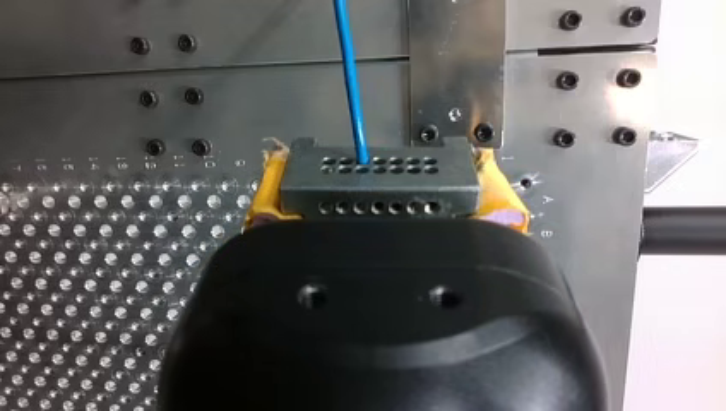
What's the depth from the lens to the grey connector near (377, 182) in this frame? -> It's roughly 12.2 cm from the lens.
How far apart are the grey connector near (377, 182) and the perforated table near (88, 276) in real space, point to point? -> Estimated: 31.1 cm.
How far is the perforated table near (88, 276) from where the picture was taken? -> I'd say 35.9 cm.
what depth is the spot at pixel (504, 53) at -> 27.1 cm from the camera.
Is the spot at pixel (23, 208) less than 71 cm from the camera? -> yes
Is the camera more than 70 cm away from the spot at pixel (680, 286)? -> no
